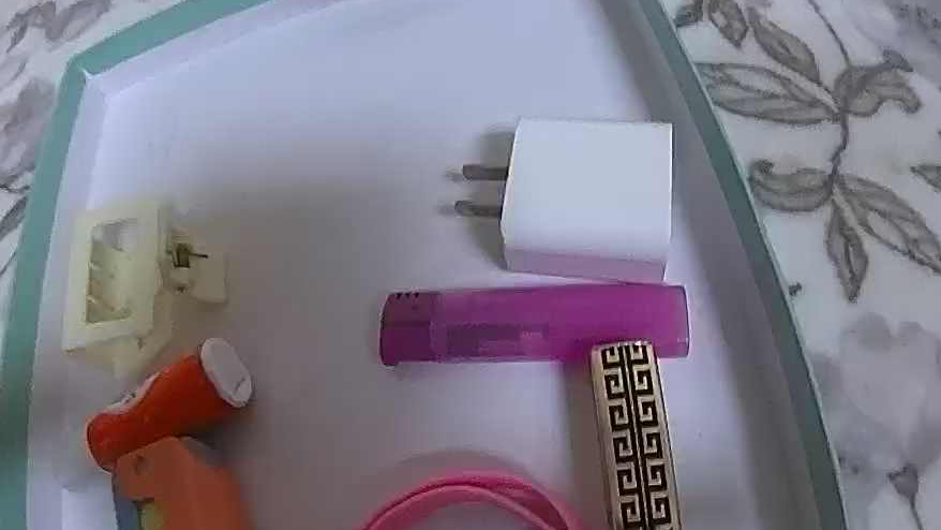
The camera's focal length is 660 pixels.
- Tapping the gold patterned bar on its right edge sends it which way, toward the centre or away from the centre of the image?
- toward the centre
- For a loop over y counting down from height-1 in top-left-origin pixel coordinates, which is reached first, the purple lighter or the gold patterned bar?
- the gold patterned bar
